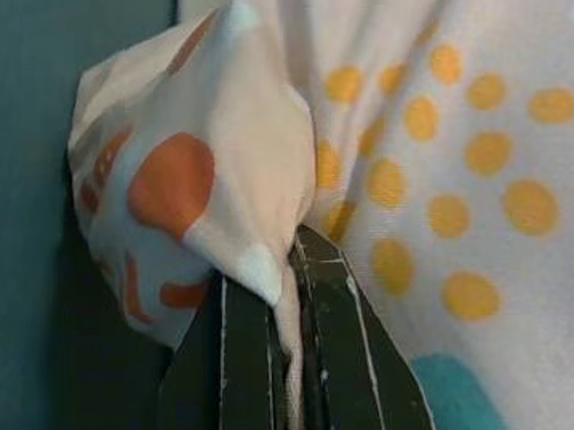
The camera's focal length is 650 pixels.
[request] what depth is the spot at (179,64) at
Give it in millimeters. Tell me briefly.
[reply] About 130 mm from the camera.
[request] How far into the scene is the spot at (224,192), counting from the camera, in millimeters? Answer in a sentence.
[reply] It's roughly 90 mm from the lens.
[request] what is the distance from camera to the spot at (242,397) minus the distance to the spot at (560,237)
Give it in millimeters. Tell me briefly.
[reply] Something like -24 mm.
